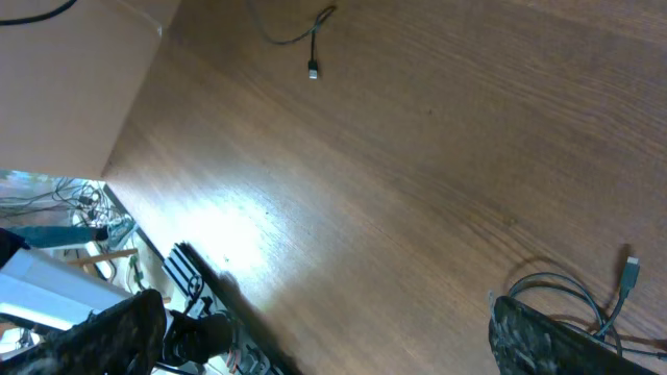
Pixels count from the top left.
Of the pair point (305,41) and point (96,45), the one farther out is point (96,45).
Measured from the camera, point (113,220) is 2254 mm away.
The distance between the lens and point (32,90) is 653 mm.
The depth of point (163,169) is 716 mm.
By my estimate, point (312,38) is 566 mm from the camera.
